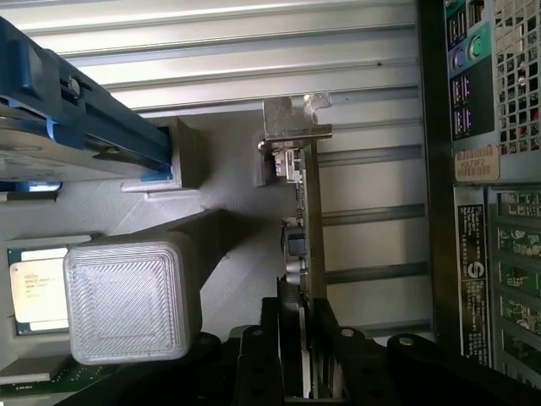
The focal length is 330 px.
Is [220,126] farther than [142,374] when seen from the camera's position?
Yes

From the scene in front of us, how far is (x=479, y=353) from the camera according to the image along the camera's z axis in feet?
0.68

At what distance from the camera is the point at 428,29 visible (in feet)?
0.65

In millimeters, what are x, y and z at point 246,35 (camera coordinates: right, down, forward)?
(-15, -112, 216)

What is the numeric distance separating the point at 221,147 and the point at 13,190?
0.409 ft

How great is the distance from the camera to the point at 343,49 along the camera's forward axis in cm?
21.7

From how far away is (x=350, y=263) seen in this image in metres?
0.22

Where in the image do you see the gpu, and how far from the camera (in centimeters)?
(309, 212), 14.0 centimeters

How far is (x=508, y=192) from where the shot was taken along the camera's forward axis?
184 millimetres

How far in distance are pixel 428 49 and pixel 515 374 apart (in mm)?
198

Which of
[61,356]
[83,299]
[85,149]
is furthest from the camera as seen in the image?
[61,356]

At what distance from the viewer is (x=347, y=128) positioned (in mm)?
219

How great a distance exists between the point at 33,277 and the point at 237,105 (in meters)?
0.17

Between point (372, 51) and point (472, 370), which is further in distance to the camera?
point (372, 51)

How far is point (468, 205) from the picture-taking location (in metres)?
0.20

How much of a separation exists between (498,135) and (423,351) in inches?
4.79

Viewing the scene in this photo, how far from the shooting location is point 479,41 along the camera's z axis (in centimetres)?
16.9

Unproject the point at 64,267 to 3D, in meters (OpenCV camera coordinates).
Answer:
(-0.047, 0.014, 0.076)
